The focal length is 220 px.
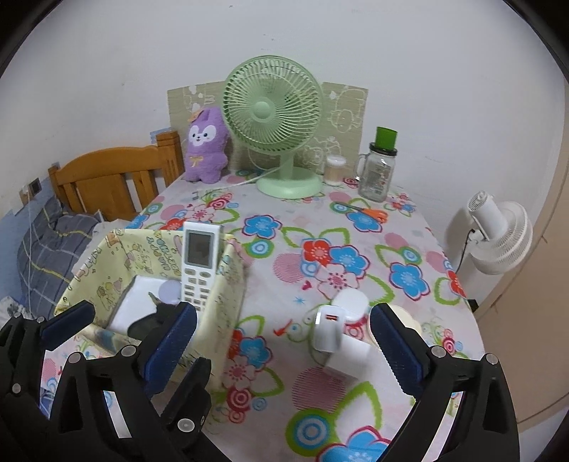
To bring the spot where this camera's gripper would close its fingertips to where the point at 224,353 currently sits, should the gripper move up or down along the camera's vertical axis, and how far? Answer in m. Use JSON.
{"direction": "down", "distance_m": 0.075}

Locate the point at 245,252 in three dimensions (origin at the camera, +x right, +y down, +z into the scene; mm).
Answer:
(-62, 16, 362)

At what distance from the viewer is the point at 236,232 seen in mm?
405

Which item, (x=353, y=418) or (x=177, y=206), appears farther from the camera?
(x=177, y=206)

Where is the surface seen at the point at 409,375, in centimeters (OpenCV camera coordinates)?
(4.8, 5.0, 6.2)

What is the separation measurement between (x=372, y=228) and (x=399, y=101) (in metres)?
0.400

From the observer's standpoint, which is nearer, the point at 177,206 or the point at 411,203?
the point at 177,206

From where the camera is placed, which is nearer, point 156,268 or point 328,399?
point 328,399

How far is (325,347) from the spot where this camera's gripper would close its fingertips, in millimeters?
99

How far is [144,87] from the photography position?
1.556ft

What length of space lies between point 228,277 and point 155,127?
0.676m

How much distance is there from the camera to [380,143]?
0.441 metres

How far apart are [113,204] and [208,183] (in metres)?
0.565

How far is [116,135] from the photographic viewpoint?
580mm

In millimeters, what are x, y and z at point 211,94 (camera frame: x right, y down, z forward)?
(-208, -435, 508)

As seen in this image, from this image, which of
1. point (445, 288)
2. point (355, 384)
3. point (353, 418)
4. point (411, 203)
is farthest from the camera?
point (411, 203)

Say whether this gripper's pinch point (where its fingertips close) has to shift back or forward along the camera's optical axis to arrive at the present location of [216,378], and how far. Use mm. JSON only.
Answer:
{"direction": "forward", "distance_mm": 44}

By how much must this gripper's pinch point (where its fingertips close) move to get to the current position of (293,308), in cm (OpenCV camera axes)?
(1.3, 5.0, 15.5)

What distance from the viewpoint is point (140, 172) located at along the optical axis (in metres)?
0.648

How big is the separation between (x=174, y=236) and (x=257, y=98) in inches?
11.42

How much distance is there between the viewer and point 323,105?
0.342 meters

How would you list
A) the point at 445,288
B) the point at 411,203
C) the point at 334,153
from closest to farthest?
the point at 445,288 → the point at 411,203 → the point at 334,153

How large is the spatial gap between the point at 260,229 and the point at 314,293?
170 millimetres

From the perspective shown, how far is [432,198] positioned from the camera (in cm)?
63.0

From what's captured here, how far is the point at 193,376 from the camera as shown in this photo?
87 millimetres

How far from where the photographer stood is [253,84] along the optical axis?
0.330 metres

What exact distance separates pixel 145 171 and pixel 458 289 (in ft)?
3.127
